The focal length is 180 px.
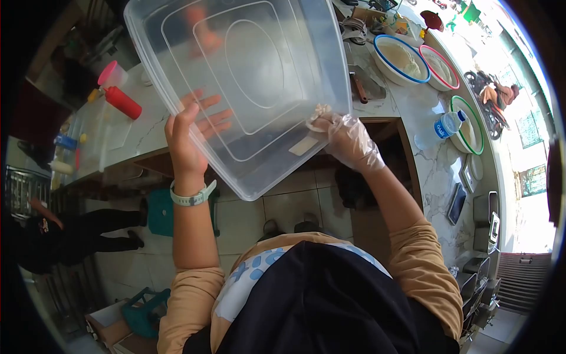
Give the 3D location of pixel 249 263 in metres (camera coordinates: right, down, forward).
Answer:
(-0.050, 0.123, 0.249)

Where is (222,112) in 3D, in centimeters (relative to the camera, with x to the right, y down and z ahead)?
(-9.5, -10.7, 26.3)

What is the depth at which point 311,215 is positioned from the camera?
4.076ft

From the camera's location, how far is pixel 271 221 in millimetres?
1209

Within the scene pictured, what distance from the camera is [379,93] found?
513mm

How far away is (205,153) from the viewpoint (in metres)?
0.22

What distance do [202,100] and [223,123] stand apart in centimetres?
5.4

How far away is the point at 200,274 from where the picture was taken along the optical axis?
0.26 metres

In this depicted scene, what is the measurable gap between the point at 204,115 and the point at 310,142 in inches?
7.99

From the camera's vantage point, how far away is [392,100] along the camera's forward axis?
1.750 ft

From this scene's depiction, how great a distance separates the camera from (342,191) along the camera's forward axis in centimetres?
96.8

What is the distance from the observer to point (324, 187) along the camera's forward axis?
1280 mm

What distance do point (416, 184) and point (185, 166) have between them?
2.120 ft

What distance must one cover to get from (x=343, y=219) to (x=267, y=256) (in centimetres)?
104.8

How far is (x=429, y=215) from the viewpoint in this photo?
46.3 centimetres

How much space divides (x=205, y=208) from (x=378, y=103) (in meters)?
0.61

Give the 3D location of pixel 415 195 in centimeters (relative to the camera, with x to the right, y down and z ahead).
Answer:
(45.6, 5.2, 50.1)
